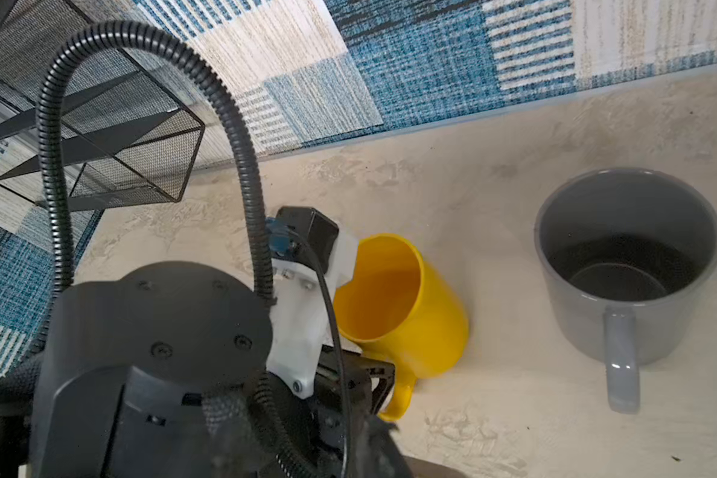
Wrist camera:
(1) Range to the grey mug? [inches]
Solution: 10.7 in.
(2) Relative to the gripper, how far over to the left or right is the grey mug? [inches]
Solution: 8.7 in to the right.
